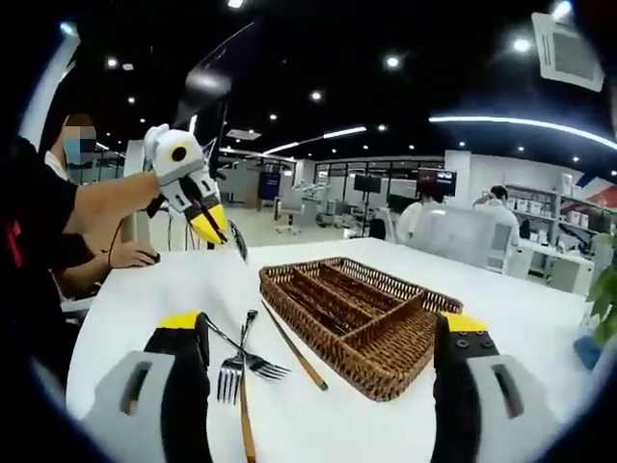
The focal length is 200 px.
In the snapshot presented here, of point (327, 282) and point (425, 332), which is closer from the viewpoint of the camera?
point (425, 332)

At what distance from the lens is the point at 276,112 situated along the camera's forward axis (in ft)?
13.513

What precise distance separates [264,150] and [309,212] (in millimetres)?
2320

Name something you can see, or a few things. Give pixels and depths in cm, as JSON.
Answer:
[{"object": "wooden-handled utensil", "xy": [294, 352], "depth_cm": 24.7}, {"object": "wicker tray", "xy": [359, 311], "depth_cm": 29.8}]

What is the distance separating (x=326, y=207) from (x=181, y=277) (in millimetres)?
5017

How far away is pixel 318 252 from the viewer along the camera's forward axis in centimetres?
75.9

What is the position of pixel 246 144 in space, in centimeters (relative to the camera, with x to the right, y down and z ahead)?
(-214.9, -238.2, 545.1)

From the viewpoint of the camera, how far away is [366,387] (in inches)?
6.78

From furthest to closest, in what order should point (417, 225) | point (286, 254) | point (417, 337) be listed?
point (417, 225) > point (286, 254) > point (417, 337)

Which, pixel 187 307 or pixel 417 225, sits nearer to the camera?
pixel 187 307

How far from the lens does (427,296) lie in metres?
0.359

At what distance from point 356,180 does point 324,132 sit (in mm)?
1669

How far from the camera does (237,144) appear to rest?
17.370 ft

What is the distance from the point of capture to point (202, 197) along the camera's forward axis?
239 mm

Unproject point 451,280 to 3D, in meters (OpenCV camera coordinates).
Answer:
(0.440, 0.185, 0.553)

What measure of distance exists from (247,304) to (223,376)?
7.49 inches

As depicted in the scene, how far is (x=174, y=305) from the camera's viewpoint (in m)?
0.290

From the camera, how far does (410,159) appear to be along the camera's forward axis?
509.5 centimetres
